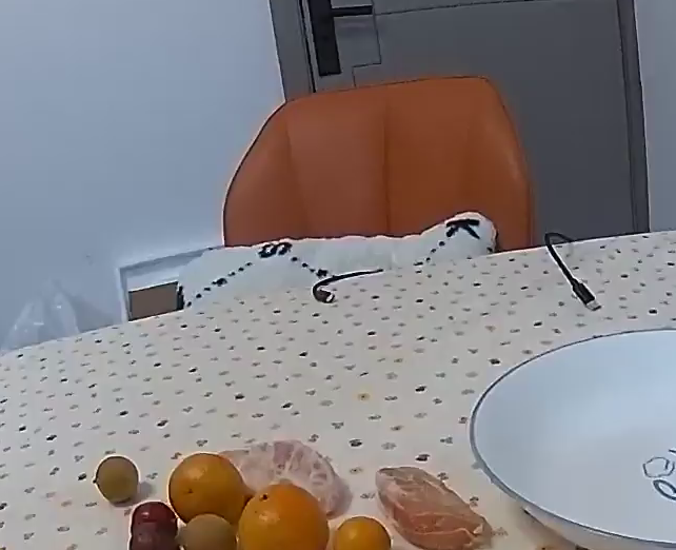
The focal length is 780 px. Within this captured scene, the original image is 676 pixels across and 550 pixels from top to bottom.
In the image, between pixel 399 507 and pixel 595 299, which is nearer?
pixel 399 507

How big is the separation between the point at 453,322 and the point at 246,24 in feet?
4.79

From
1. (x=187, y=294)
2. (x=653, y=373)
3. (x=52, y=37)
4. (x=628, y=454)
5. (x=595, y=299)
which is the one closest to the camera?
(x=628, y=454)

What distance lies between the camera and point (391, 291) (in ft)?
2.34

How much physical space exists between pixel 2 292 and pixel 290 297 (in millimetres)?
1524

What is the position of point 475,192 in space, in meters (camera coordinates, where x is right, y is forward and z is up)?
(0.194, 1.117, 0.121)

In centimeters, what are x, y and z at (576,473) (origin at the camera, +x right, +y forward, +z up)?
(11.8, 36.8, -9.6)

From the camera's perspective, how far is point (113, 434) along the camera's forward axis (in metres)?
0.53

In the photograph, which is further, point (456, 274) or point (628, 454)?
point (456, 274)

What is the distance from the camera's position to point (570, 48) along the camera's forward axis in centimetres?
190.5

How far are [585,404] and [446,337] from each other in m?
0.18

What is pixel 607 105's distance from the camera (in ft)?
6.39

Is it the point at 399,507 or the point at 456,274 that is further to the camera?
the point at 456,274

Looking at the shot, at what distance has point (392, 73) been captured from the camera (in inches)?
75.19

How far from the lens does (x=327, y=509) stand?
0.38 m

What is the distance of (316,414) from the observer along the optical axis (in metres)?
0.50

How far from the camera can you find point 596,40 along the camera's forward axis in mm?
1900

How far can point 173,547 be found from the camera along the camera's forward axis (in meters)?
0.35

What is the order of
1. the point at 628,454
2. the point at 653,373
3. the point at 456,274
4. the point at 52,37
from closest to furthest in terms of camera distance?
the point at 628,454, the point at 653,373, the point at 456,274, the point at 52,37

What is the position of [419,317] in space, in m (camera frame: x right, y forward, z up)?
(0.066, 0.636, -0.034)

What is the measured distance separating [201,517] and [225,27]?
1.69 m

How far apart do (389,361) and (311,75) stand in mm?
1464

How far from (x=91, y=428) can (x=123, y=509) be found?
0.13 m
